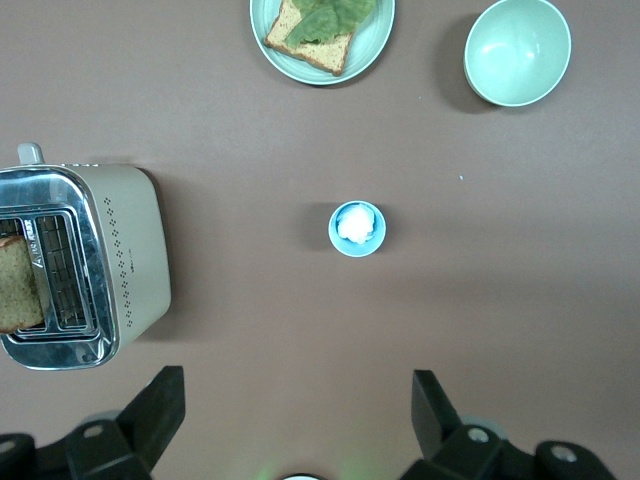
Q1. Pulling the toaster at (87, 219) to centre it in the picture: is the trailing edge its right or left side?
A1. Left

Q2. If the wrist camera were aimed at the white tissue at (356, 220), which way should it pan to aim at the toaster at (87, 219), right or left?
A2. Left

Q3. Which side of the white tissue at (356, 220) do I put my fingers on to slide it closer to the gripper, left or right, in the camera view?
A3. Right

